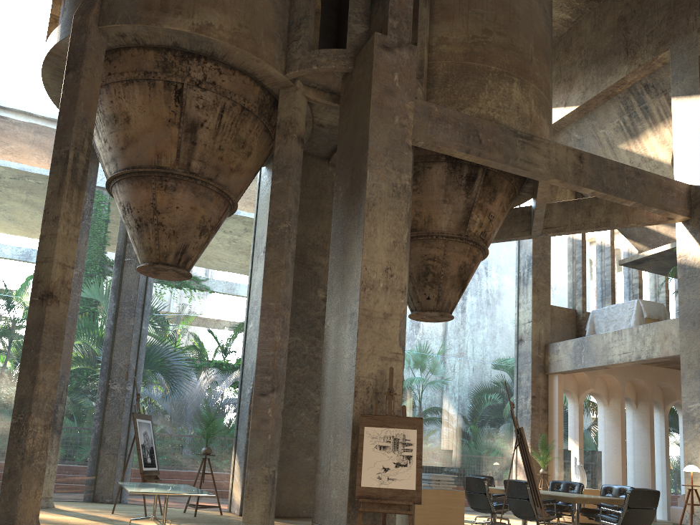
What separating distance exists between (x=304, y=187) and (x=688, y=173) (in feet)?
23.1

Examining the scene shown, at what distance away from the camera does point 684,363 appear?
11.1 m

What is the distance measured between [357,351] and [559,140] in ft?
36.7

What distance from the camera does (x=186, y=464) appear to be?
37.9m

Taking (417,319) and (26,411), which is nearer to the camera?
(26,411)

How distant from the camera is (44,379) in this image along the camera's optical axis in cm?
717

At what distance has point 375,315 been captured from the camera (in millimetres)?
7526

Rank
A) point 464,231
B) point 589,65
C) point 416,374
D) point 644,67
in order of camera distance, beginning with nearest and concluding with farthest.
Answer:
point 464,231
point 644,67
point 589,65
point 416,374

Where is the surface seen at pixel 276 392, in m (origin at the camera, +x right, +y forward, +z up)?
(-0.98, 8.29, -1.74)

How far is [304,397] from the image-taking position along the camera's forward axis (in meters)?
10.8

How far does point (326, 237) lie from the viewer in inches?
454

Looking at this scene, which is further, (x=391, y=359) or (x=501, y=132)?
(x=501, y=132)

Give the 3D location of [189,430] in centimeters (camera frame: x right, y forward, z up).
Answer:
(-1103, 4203, -1145)

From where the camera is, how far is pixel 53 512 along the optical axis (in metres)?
8.82

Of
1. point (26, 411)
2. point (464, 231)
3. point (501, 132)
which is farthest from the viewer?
point (464, 231)

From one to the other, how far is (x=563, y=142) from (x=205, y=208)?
10311 mm

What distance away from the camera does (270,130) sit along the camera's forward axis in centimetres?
1012

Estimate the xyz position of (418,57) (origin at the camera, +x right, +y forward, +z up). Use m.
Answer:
(1.05, 10.16, 3.11)

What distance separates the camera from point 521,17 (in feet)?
36.7

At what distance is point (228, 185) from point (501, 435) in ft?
170

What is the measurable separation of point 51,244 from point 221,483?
33.3 m

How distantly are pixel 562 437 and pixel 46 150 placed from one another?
4301 centimetres

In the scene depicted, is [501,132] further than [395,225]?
Yes
